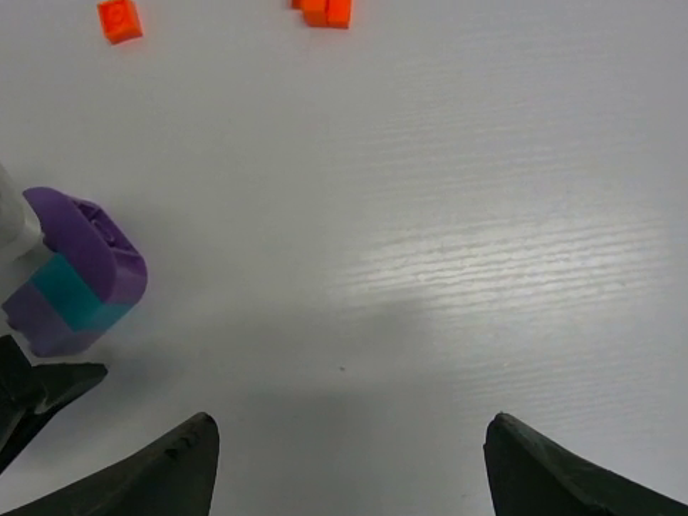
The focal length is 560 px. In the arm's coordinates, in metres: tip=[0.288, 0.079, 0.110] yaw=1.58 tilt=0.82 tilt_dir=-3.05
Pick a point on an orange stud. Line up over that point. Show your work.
Orange stud: pixel (117, 13)
Where the gripper would land: (375, 381)
Error right in the image ≈ -0.121 m
Error up in the image ≈ 0.178 m
Image right, in the arm's axes = (cos(yaw), sin(yaw)) = (cos(1.58), sin(1.58)) = (-0.009, 1.000)
Image up, in the arm's axes = (-sin(yaw), cos(yaw)) = (-1.000, -0.009)
Move = error right · image right + error up · image up = -0.121 · (-0.009, 1.000) + 0.178 · (-1.000, -0.009) = (-0.177, -0.123) m
Target = tip + move = (0.288, 0.079) + (-0.177, -0.123) = (0.111, -0.044) m
Length of the move = √((-0.177)² + (-0.123)²) = 0.216 m
Already lined up (within 0.02 m)? 0.216 ≥ 0.02, so no
